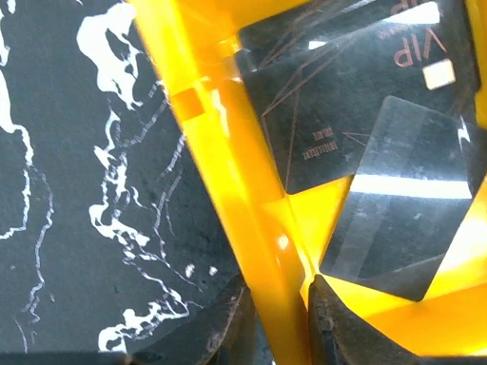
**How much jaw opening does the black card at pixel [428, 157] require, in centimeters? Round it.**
About 5 cm

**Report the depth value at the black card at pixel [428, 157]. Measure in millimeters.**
About 174 mm

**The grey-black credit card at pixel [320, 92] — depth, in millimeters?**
About 166 mm

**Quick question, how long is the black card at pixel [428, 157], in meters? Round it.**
About 0.08 m

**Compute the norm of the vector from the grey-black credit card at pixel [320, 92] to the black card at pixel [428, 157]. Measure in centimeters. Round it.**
About 5 cm

